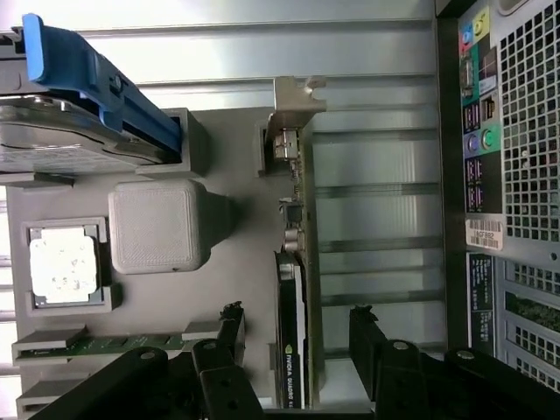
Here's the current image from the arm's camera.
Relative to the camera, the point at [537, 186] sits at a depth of 17.1 cm.
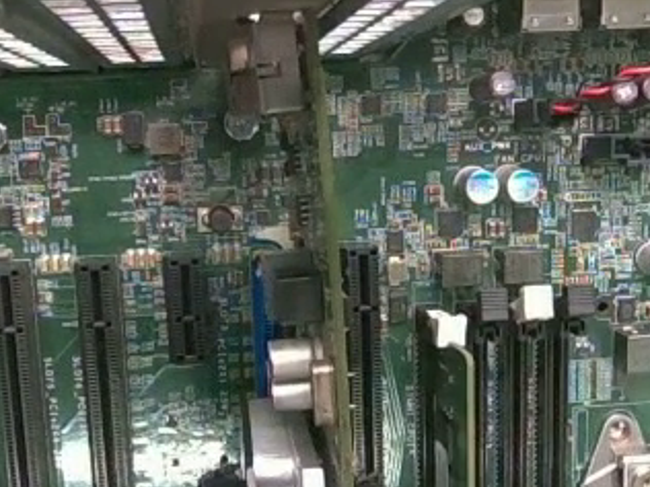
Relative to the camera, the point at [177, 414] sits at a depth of 19.7 cm.
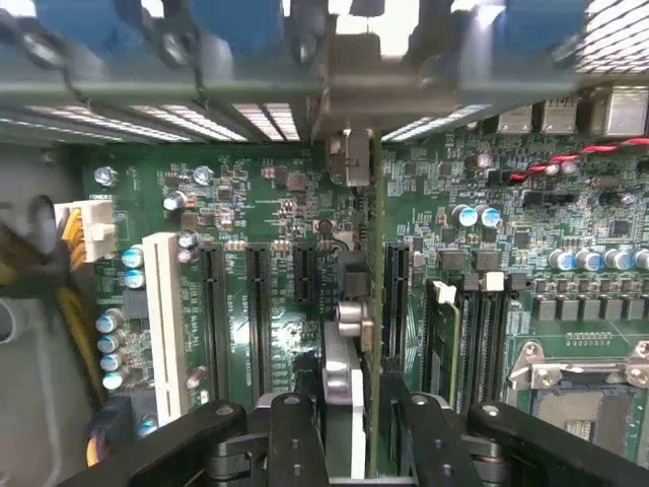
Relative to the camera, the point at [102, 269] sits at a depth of 17.9 cm.
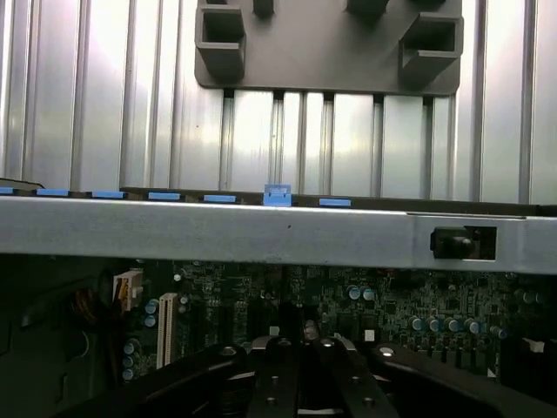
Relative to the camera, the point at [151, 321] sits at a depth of 24.5 cm.
